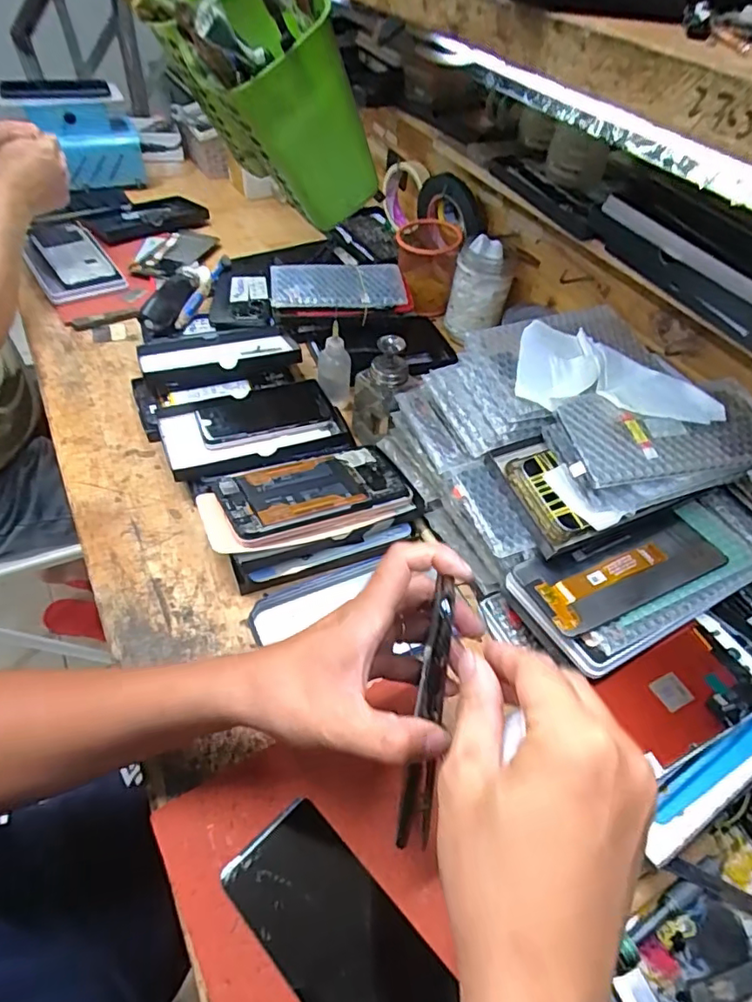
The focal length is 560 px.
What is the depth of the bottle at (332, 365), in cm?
63.6
